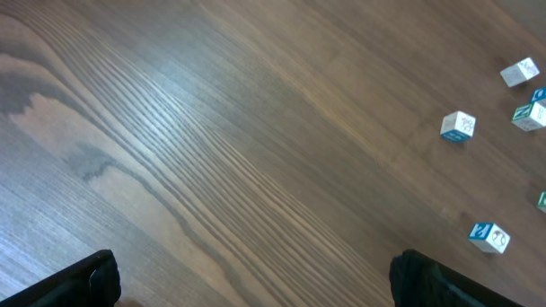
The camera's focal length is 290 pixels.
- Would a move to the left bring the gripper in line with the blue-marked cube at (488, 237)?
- No
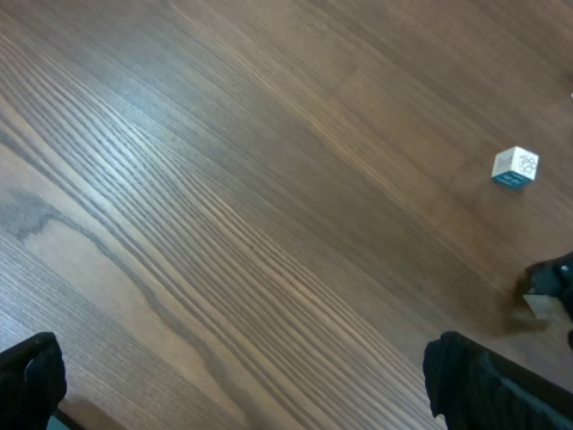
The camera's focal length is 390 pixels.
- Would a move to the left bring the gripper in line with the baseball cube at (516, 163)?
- No
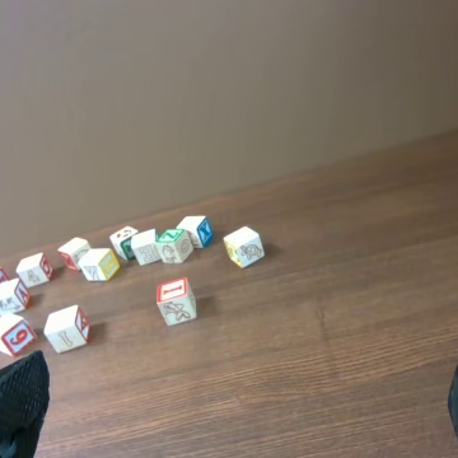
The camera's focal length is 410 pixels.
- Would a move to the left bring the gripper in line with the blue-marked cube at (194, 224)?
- Yes
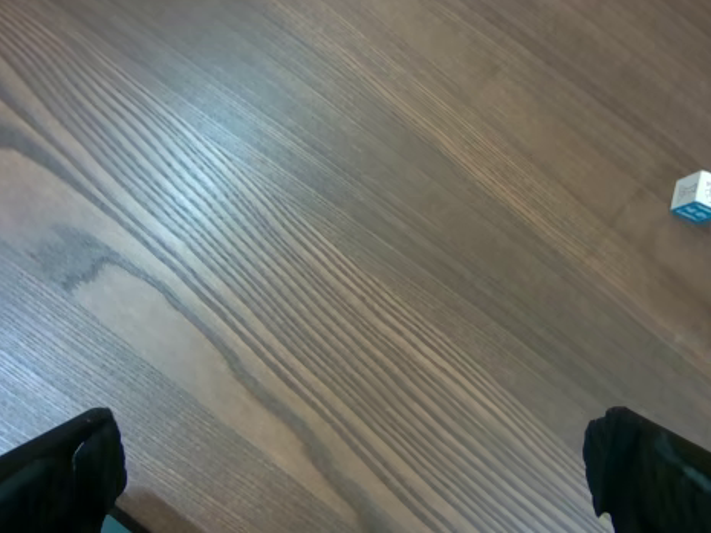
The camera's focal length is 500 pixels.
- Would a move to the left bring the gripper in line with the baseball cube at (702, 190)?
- No
